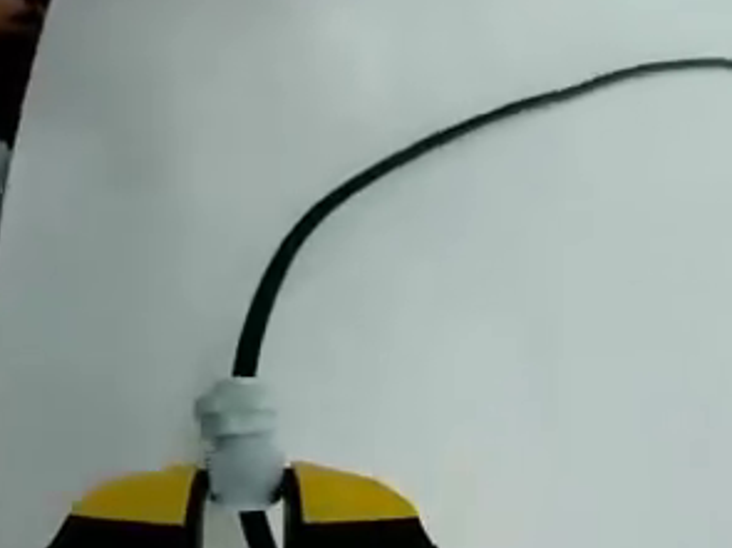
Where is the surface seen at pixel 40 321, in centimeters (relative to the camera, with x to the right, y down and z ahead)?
(-13.5, 2.3, 19.2)

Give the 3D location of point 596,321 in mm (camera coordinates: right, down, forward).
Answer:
(104, 23, 219)

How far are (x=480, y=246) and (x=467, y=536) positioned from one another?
120 mm

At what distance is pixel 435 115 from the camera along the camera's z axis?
0.263 m

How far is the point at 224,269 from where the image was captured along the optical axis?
8.39 inches

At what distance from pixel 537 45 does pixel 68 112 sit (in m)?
0.287

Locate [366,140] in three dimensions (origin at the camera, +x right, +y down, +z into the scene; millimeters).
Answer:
(1, -65, 251)

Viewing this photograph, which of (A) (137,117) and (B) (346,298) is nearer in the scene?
(B) (346,298)

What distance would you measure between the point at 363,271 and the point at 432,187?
5.6 centimetres

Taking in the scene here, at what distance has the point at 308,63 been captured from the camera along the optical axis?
275 mm

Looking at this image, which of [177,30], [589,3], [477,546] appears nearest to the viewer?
[477,546]

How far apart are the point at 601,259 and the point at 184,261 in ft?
0.625

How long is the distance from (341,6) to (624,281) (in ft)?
0.757

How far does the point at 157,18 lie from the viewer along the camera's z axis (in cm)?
28.8

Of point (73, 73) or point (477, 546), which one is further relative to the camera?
point (73, 73)

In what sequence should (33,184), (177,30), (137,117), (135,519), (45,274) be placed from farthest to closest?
1. (177,30)
2. (137,117)
3. (33,184)
4. (45,274)
5. (135,519)

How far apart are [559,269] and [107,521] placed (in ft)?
0.676

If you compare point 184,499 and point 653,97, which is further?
point 653,97

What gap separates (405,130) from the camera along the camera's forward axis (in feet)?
0.842

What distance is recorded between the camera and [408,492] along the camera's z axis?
0.593 ft

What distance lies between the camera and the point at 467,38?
0.975 ft

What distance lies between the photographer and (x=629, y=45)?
0.315m

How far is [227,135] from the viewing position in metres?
0.246
